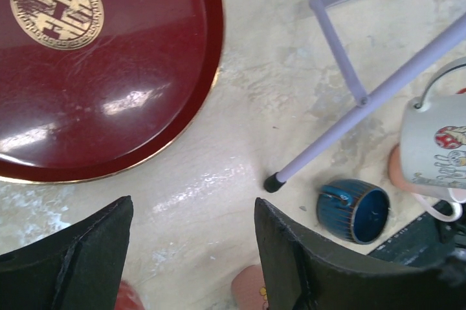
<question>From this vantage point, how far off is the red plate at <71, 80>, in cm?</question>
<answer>~24.8 cm.</answer>
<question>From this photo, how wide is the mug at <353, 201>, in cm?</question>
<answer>~9.6 cm.</answer>
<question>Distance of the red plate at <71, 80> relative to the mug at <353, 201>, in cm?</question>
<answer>~34.5 cm.</answer>
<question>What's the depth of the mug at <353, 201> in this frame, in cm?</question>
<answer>~34.7 cm.</answer>
